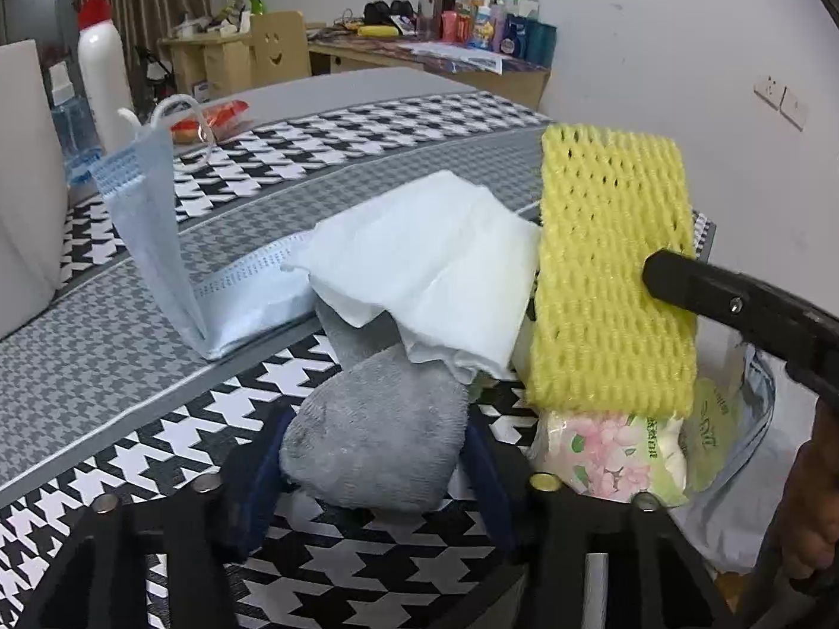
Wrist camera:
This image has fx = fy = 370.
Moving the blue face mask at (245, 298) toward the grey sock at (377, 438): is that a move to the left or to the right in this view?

Right.

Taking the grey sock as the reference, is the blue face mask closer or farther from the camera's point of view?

Farther.

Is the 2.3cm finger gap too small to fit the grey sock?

Yep.

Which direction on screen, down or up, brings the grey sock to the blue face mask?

Up.

